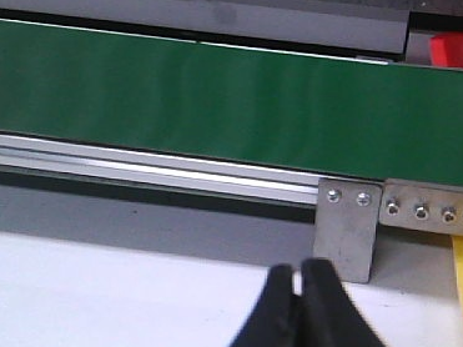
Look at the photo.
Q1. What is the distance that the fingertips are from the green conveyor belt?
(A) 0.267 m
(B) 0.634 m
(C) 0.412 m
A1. (A) 0.267 m

